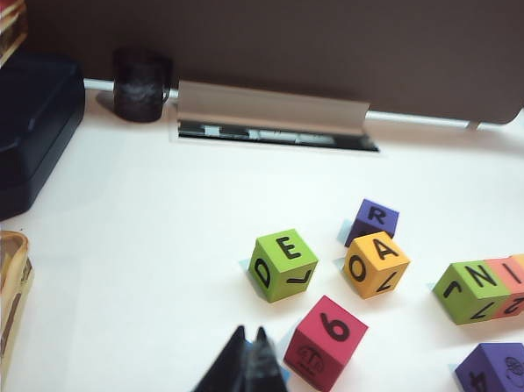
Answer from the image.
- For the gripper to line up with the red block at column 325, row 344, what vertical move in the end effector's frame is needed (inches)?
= down by 8.0
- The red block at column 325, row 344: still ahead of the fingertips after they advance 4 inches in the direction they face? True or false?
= true
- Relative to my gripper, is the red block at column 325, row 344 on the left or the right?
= right
